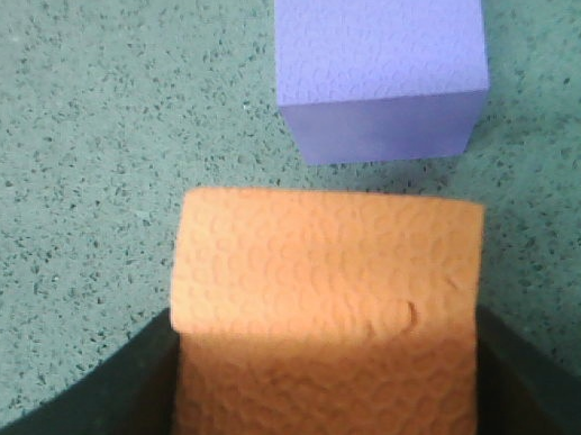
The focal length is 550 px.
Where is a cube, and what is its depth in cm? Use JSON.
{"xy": [381, 61], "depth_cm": 15.9}
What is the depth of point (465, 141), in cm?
19.5
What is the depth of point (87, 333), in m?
0.215
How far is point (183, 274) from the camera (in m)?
0.102
